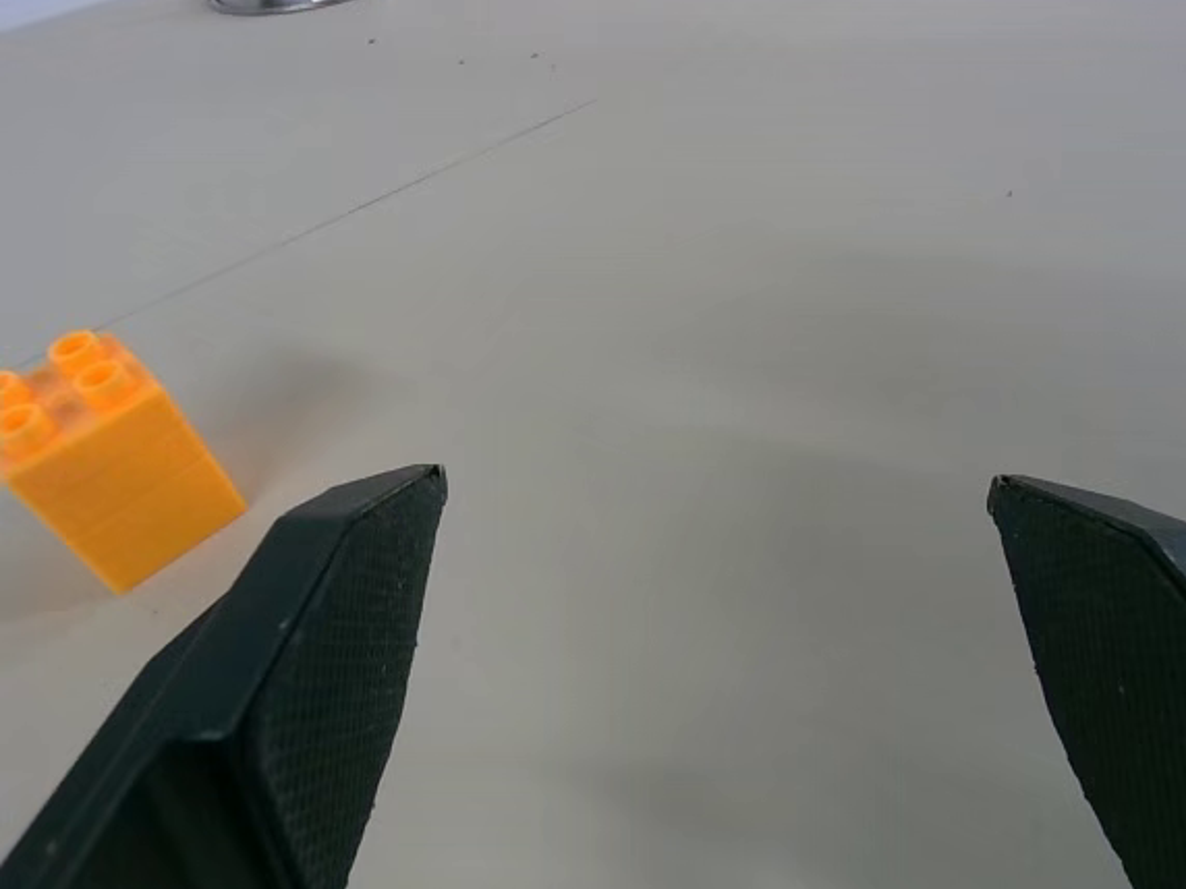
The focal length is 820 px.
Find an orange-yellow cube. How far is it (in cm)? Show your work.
Position in the image: (110, 459)
Endpoints: (34, 370), (173, 558)
Apparent size = sqrt((173 - 34)^2 + (558 - 370)^2) = 234 px
True size ≈ 5.0 cm
Depth = focal length * true size / apparent size = 820 * 5.0 / 234 = 17.5 cm
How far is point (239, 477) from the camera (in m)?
0.21
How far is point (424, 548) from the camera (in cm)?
9.5
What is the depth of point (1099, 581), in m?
0.08
